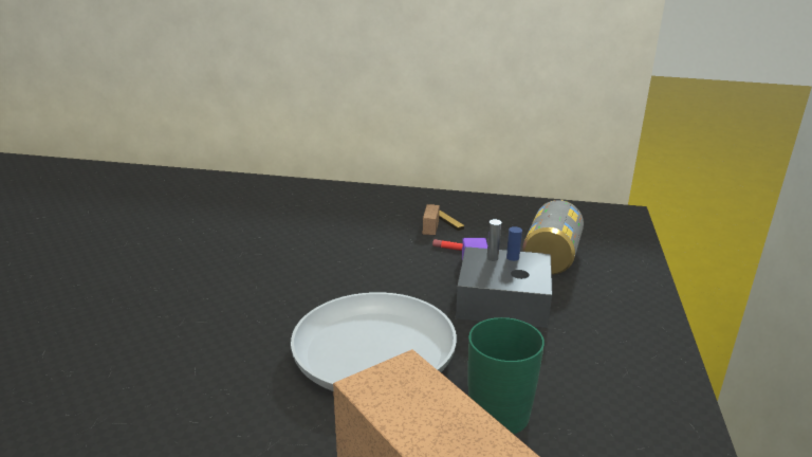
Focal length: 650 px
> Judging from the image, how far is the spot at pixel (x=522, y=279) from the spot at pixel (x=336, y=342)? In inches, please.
9.6
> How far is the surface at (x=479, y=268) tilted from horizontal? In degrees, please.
0
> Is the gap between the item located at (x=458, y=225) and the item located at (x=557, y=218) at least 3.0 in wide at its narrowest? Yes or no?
yes
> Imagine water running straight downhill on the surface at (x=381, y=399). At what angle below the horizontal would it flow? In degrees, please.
0
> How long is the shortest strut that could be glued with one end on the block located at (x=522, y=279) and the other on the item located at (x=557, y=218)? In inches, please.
1.0
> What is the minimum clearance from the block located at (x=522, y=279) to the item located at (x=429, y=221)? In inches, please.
5.3
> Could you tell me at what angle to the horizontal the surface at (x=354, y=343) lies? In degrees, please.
0
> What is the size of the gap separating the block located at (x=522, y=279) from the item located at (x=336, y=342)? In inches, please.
1.2
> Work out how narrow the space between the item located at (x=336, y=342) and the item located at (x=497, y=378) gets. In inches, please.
1.6
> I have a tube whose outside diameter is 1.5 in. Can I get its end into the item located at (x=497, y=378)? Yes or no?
yes
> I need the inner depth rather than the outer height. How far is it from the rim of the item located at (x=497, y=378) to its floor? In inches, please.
3.4
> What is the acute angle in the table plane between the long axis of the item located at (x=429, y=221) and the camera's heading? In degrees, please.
8
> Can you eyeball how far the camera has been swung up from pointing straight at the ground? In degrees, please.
64
